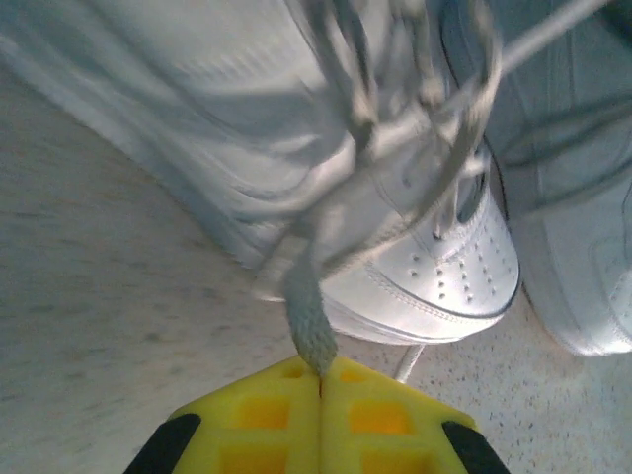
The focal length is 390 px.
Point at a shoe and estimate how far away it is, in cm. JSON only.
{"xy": [558, 133], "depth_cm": 23.2}
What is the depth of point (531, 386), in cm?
27.0
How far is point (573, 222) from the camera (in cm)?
23.8
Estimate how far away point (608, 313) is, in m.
0.24
